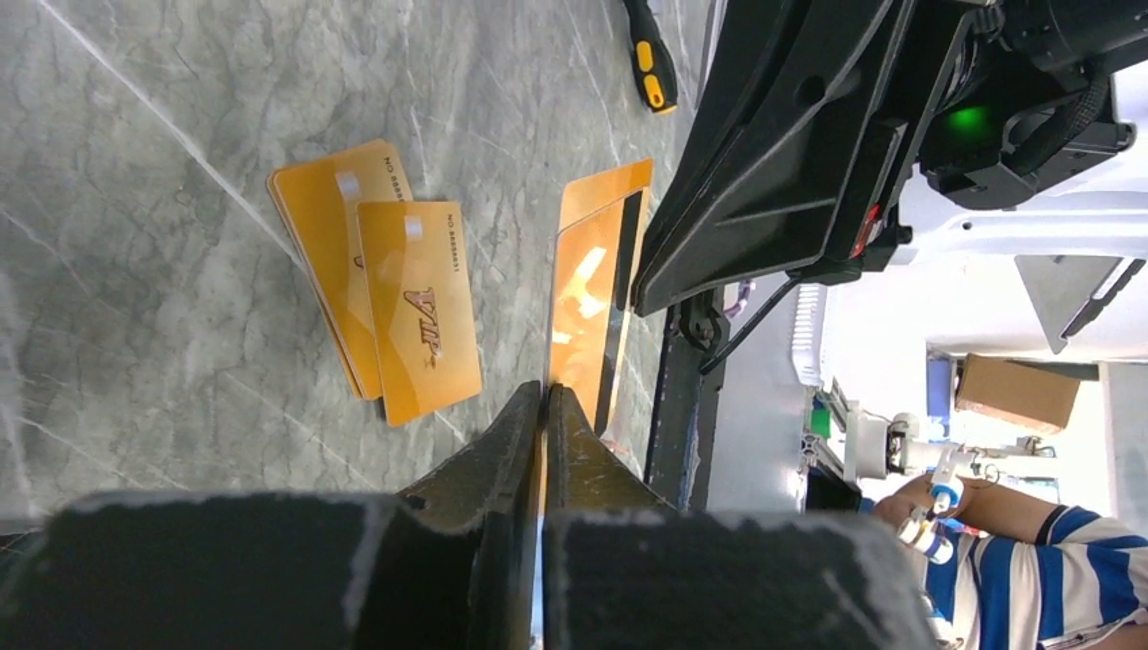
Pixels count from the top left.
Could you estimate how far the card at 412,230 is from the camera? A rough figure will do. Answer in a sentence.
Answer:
From where the picture was taken, the card at 412,230 is about 23 cm away.
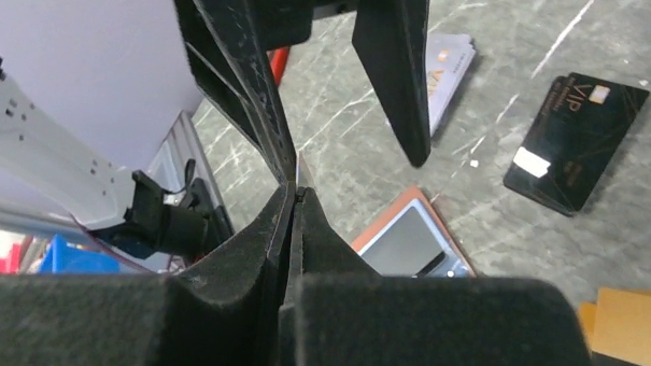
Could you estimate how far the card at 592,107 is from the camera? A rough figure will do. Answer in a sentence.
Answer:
From where the picture was taken, the card at 592,107 is about 30 cm away.
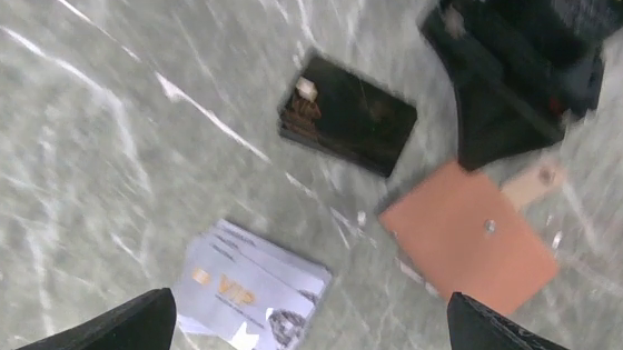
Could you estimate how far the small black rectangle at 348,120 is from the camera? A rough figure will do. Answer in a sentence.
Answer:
From where the picture was taken, the small black rectangle at 348,120 is about 34 cm away.
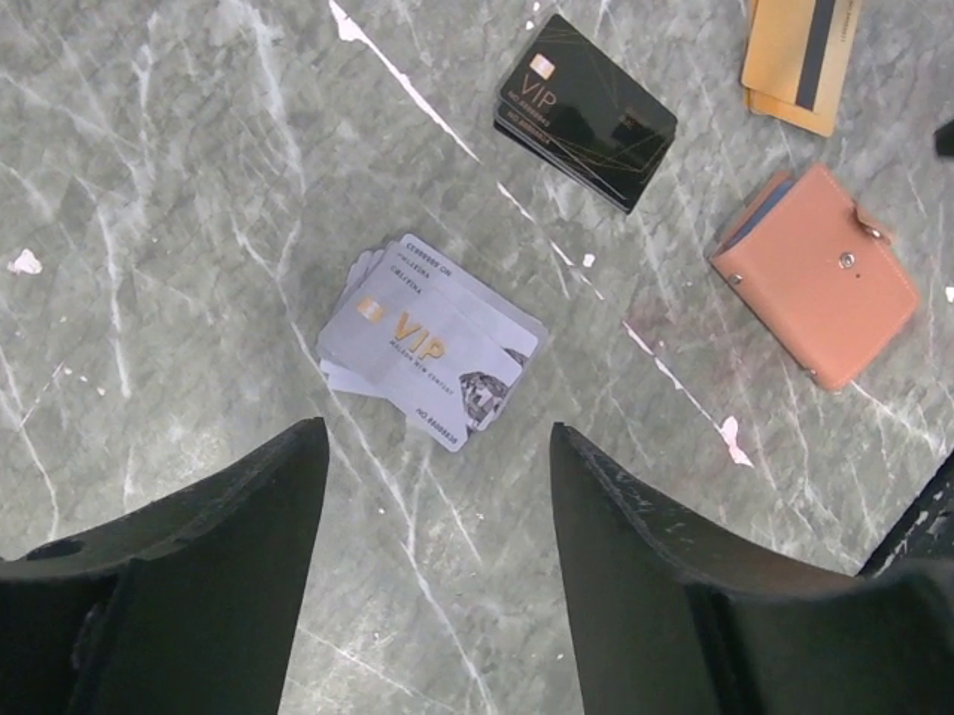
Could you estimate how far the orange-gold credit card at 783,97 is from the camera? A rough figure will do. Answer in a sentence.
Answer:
From where the picture was taken, the orange-gold credit card at 783,97 is about 35 cm away.
